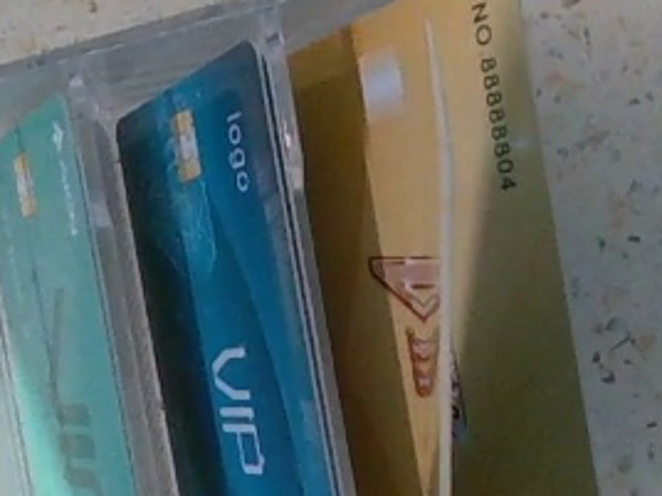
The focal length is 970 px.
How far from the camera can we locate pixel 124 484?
0.520 ft

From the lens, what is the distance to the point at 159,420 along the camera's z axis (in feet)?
0.517

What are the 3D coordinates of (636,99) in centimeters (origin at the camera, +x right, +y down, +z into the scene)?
(5.9, -2.8, 18.2)

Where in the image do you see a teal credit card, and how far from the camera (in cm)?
[75,415], 17.1 cm

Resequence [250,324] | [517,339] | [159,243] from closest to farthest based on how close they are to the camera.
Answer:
[517,339] < [250,324] < [159,243]

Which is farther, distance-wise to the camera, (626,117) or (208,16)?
(626,117)

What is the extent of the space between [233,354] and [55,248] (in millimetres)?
38

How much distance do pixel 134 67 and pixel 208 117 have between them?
1.4 centimetres

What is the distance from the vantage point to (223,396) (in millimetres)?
159

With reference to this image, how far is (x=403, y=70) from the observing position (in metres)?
0.138

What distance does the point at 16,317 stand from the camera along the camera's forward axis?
18.7 centimetres

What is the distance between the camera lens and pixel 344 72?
14.8 cm

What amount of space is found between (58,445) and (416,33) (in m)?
0.100

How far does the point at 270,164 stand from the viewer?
13.8cm

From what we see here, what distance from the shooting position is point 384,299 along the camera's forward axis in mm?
147

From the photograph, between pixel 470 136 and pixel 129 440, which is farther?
pixel 129 440

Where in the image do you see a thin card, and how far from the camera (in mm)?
[438, 319], 137 mm

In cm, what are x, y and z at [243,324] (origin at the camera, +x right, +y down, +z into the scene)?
(-1.3, 1.2, 15.1)

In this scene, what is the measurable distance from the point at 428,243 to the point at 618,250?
6.1 cm
